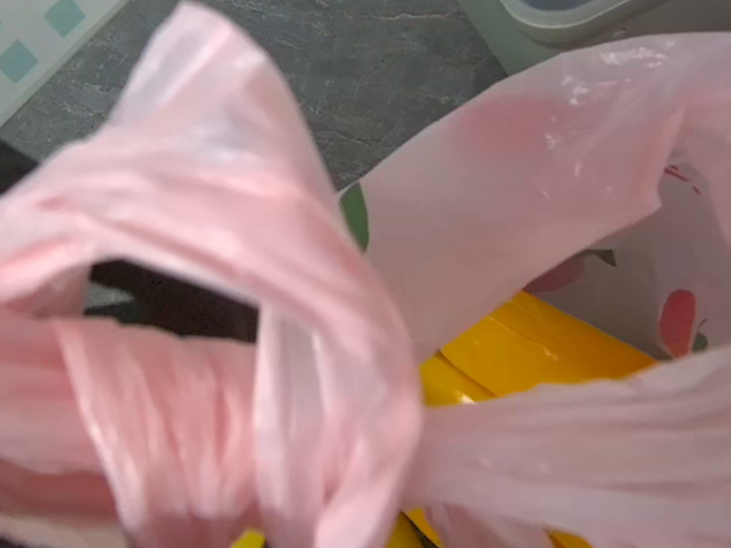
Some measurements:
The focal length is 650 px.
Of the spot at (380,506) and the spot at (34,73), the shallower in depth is the spot at (380,506).
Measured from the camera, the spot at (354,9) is forty-seven centimetres away.
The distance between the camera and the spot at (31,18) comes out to fifty-five centimetres.
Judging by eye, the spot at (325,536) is eight centimetres from the camera.
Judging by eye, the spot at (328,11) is forty-eight centimetres from the camera.
